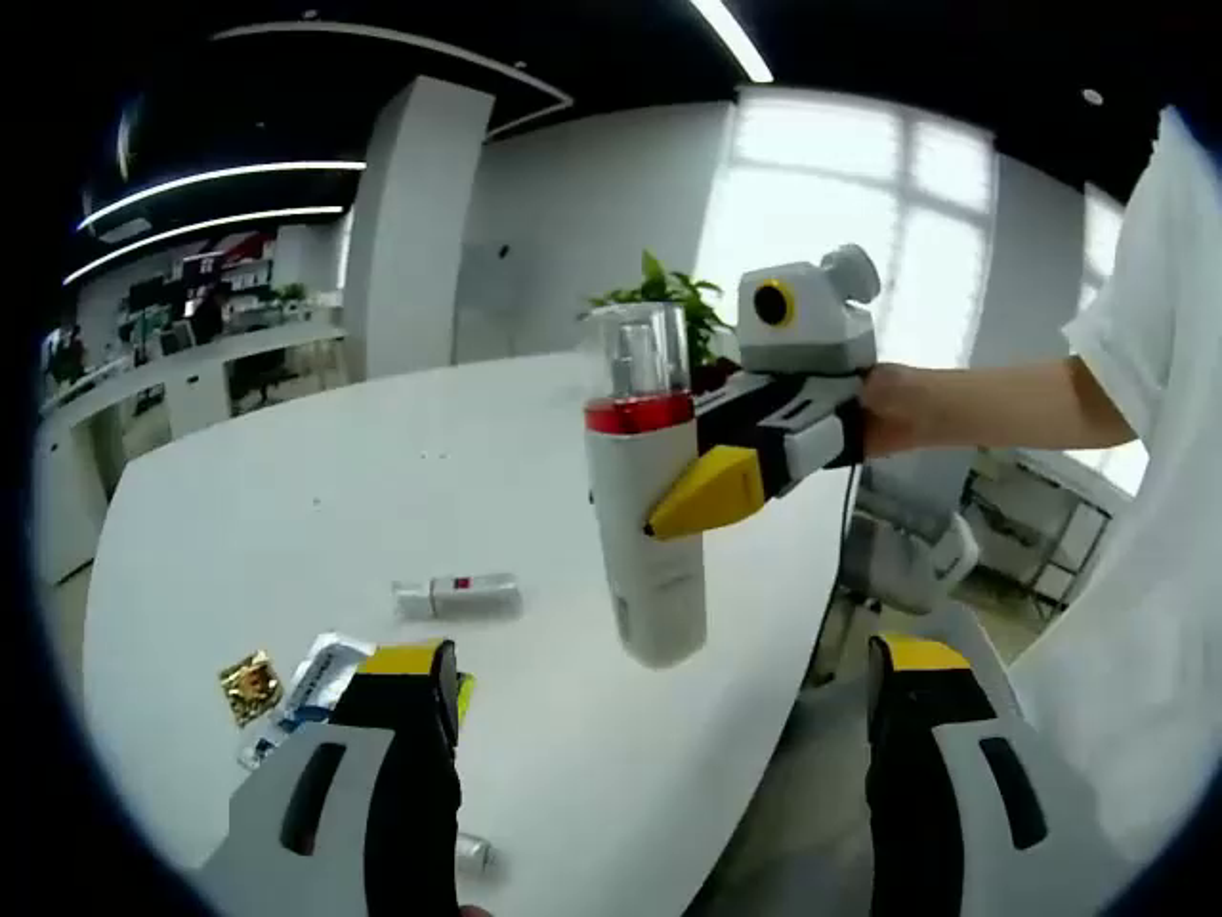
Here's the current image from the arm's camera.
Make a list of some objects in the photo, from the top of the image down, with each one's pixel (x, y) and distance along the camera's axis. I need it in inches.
green potted plant: [659, 285], 38.4 in
white chair: [907, 547], 47.6 in

